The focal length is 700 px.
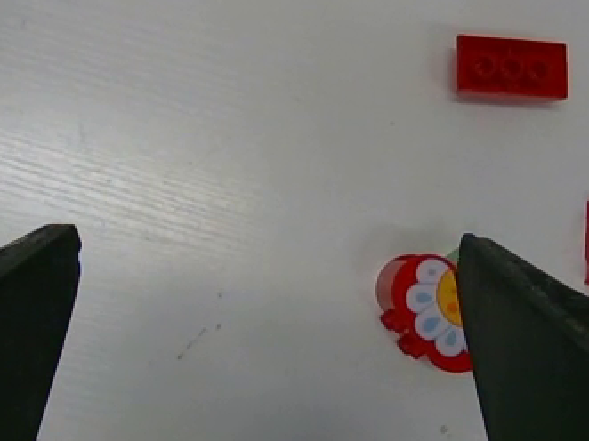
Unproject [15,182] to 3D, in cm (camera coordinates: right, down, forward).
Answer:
(-14.3, -2.0, 35.7)

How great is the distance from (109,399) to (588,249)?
0.272m

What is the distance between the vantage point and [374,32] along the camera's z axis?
387 millimetres

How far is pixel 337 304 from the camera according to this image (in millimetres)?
377

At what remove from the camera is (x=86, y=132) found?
14.28 inches

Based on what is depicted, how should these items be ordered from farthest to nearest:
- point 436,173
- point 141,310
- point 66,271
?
1. point 436,173
2. point 141,310
3. point 66,271

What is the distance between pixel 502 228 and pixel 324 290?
106 millimetres

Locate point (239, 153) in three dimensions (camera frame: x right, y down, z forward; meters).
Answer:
(-0.029, -0.036, 0.373)

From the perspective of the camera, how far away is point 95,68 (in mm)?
365

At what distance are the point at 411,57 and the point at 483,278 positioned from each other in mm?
282

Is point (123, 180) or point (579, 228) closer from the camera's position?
point (123, 180)

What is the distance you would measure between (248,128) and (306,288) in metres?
0.091

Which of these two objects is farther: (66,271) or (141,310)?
(141,310)

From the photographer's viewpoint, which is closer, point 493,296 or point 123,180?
point 493,296

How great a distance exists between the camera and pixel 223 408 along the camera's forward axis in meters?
0.366

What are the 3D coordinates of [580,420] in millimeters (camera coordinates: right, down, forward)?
(35, 24, 87)

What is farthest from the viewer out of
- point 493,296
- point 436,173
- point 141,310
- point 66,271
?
point 436,173

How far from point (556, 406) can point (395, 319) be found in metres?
0.260

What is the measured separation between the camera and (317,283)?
0.376m

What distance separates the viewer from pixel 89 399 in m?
0.358

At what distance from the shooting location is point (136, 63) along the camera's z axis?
36.8 cm

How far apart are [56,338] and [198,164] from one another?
23.7 cm

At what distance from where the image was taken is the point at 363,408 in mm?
376
